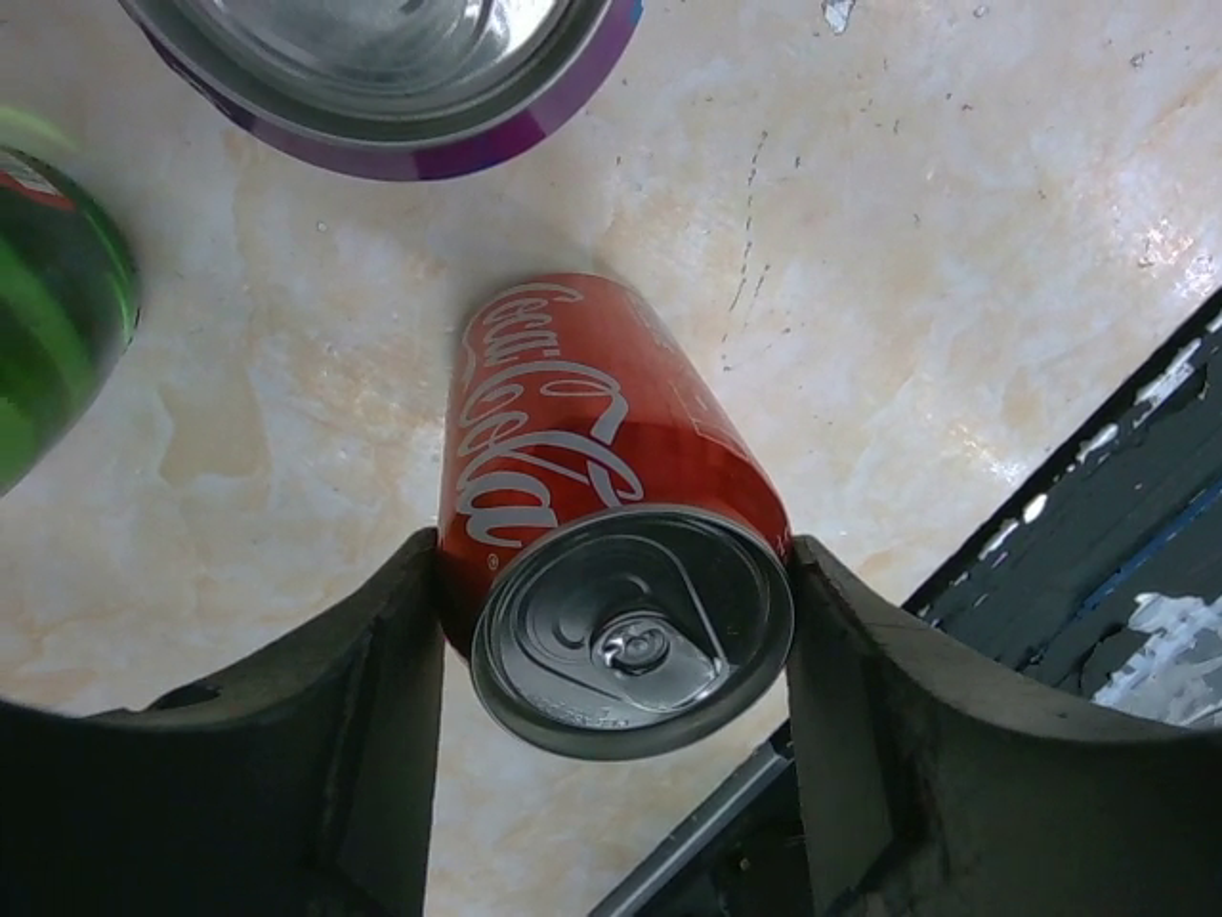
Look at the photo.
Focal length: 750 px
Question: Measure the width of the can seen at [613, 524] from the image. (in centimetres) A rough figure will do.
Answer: The can seen at [613, 524] measures 6 centimetres across.

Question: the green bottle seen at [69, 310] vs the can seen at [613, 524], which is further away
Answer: Of the pair the green bottle seen at [69, 310] and the can seen at [613, 524], the one farther out is the green bottle.

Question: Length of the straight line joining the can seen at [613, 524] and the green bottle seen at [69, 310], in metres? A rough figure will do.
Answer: From the can seen at [613, 524] to the green bottle seen at [69, 310] it is 0.12 metres.

